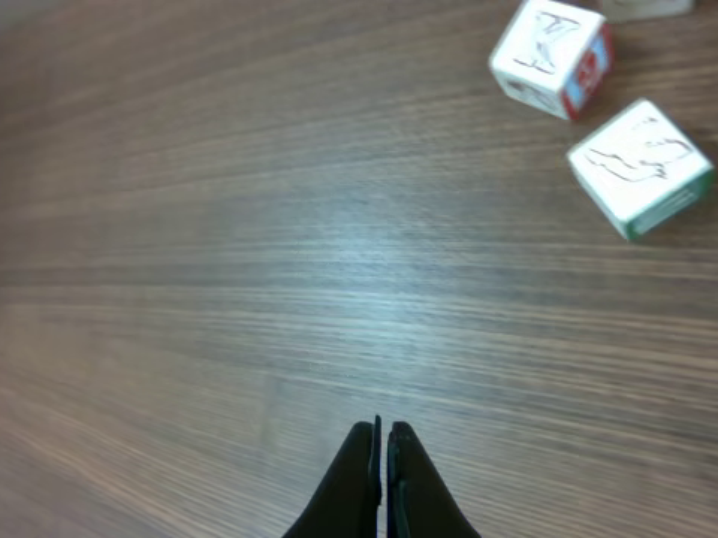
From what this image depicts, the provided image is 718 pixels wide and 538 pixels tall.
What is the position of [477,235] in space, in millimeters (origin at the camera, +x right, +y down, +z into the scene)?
(51, -14, 206)

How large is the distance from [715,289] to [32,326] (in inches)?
17.78

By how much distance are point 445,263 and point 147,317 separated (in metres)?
0.207

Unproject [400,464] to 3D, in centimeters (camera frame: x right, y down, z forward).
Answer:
(0.6, 2.9, 7.3)

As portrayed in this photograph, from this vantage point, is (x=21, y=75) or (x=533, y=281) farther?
(x=21, y=75)

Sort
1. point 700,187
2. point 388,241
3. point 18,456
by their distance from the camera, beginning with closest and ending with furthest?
point 700,187, point 388,241, point 18,456

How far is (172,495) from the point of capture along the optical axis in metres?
0.283

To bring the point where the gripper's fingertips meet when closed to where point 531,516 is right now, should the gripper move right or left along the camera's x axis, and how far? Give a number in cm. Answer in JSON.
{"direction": "right", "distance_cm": 6.0}

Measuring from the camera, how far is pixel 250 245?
0.916ft

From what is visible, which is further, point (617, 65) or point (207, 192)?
point (207, 192)

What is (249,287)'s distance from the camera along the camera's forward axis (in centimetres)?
27.4

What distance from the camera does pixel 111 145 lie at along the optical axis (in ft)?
1.230

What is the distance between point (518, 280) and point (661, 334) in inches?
2.14

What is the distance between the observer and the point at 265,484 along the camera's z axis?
24.8cm

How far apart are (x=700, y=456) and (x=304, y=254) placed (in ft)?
0.617

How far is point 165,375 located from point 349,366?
0.135 meters

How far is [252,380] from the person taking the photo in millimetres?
263

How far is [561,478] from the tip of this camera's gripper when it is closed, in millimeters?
115

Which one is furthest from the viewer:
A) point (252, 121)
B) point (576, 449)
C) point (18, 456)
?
point (18, 456)

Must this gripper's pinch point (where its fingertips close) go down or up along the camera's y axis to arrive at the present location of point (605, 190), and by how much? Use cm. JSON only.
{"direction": "up", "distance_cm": 6.0}

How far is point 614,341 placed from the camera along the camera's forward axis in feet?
0.564

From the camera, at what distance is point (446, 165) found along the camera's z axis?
21.9 cm

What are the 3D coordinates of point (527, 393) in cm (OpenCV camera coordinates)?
(6.6, 4.9, 18.6)

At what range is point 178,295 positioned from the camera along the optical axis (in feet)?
1.003

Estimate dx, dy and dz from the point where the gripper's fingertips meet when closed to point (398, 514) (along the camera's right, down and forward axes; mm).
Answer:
(0, -3, -34)

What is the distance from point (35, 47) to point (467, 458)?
535 mm
